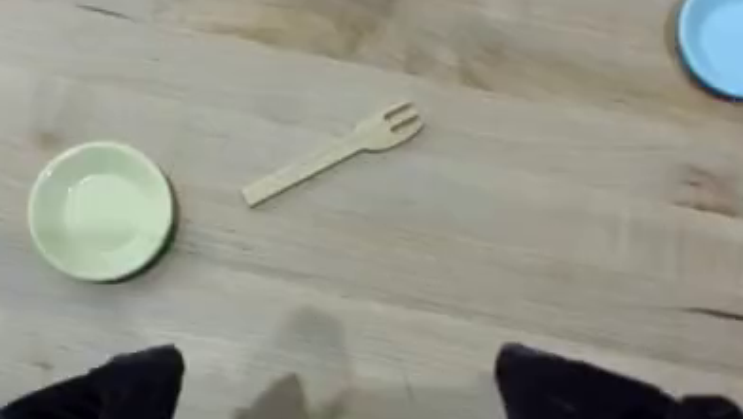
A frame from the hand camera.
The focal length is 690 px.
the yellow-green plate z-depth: 39 centimeters
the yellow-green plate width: 8 centimeters
